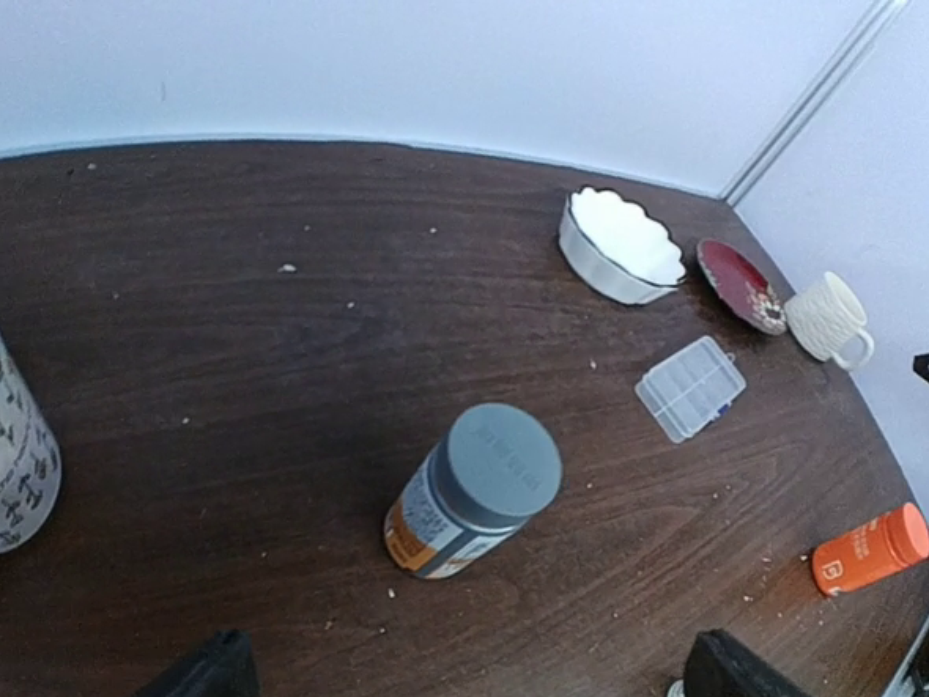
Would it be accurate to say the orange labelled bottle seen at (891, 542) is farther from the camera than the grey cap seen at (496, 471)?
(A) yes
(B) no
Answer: A
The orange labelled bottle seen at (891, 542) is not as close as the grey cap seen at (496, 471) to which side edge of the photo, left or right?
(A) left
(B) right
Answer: A
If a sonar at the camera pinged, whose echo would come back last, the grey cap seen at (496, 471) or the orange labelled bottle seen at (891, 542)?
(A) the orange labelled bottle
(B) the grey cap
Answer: A
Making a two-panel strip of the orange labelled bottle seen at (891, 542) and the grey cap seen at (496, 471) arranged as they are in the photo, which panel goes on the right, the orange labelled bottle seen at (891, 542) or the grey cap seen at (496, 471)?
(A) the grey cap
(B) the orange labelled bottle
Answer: B
